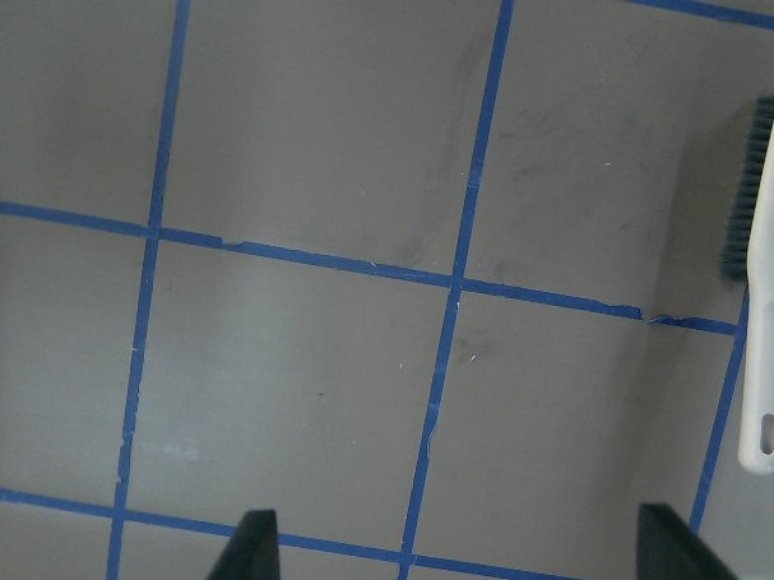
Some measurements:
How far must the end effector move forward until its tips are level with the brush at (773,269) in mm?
Around 266 mm

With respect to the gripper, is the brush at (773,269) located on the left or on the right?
Right

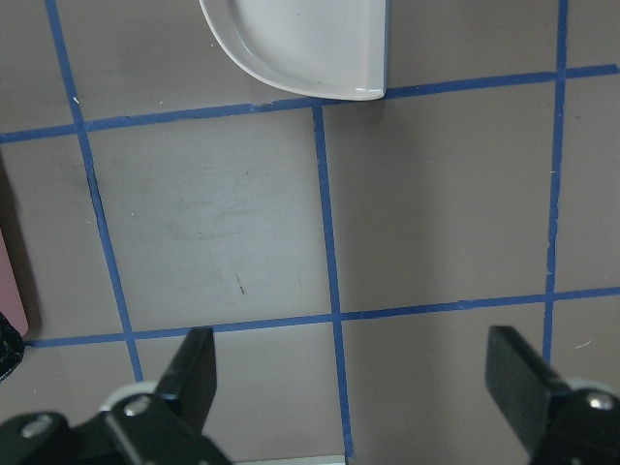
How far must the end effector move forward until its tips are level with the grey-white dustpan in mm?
Around 305 mm

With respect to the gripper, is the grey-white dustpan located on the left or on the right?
Left

